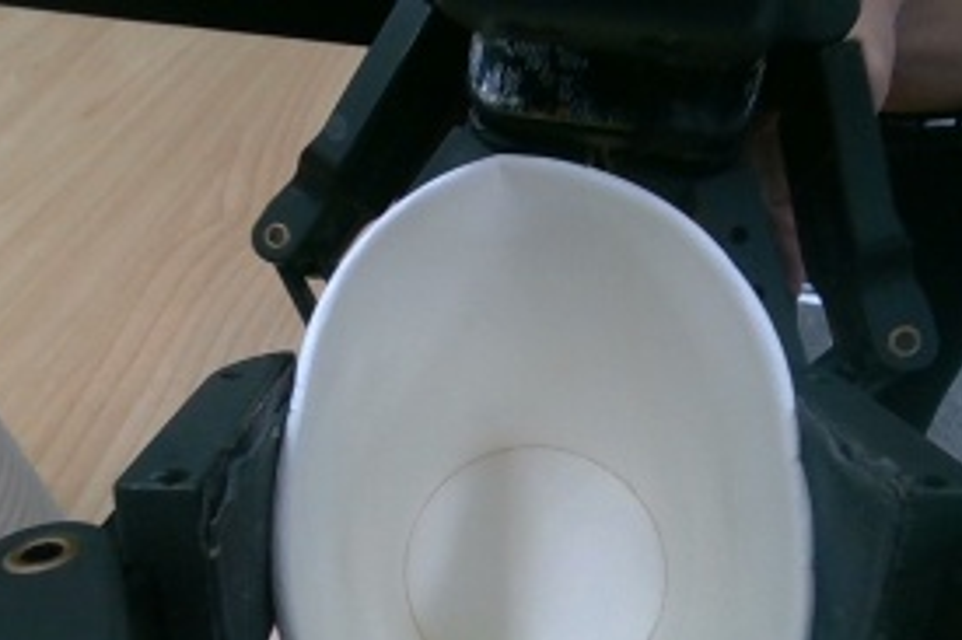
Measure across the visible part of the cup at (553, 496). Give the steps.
Actual size: about 6.1 cm
Edges: (278, 496), (806, 496)
Apparent size = 806 - 278 = 528 px
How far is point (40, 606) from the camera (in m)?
0.063
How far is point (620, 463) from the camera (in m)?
0.120
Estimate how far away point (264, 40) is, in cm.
47.7
